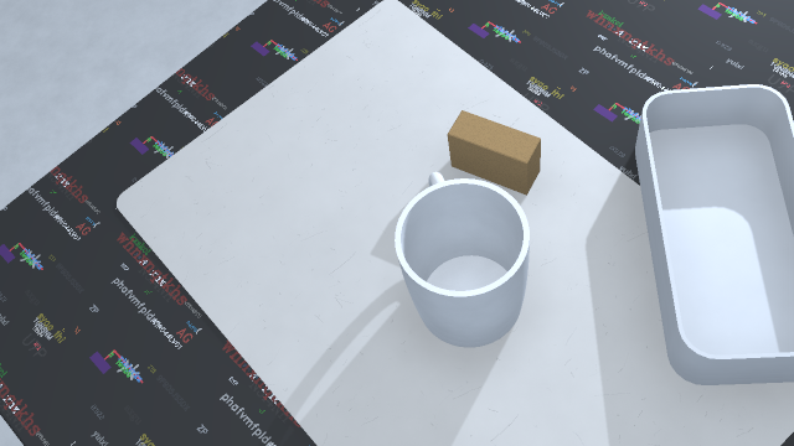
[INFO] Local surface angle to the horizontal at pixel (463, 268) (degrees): 0
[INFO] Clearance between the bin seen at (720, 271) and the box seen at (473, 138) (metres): 0.081
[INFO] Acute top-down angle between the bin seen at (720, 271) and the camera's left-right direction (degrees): 90
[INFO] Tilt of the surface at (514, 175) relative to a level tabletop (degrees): 90
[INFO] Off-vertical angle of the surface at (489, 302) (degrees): 1
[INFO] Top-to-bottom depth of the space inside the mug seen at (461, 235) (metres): 0.103
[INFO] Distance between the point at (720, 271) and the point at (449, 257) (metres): 0.212
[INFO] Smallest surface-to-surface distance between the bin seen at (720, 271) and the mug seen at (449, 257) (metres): 0.100
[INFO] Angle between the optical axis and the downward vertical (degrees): 31
